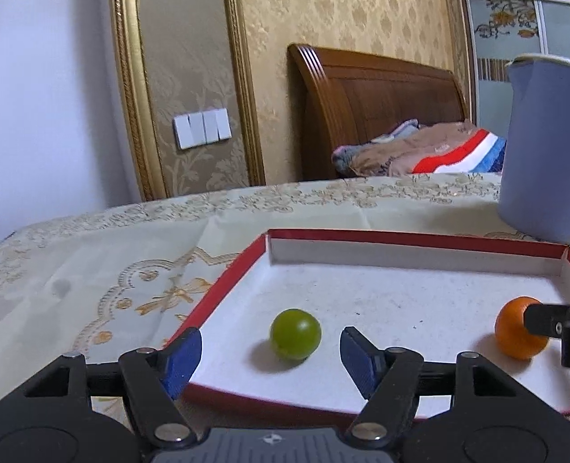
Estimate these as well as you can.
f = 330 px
Check which of the orange at <517, 329> and the tray at <231, 268> is farther from the camera. Tell me briefly.
The tray is the more distant one.
How much larger is the depth of the spot at pixel <447, 196> than that of the spot at pixel <43, 351>? Tell me briefly.
Around 25.7 centimeters, I think.
I need the depth offset of the spot at pixel <382, 179> relative to the spot at pixel <153, 275>, please. Tell me briefly.
24.1 centimeters behind.
quick q: the spot at pixel <73, 284> farther from cam than the spot at pixel <234, 422>?
yes
Give me the depth of the spot at pixel <25, 361>. Tell me briefly.
Roughly 21.3 centimeters from the viewpoint.
Not the pixel distance, the real one: how far is the orange at <517, 329> from the spot at pixel <447, 196>? Tell me briefly.
35.1 centimeters
The spot at pixel <382, 179> and the tray at <231, 268>: distance? Tell me briefly.
Roughly 40.1 centimeters.
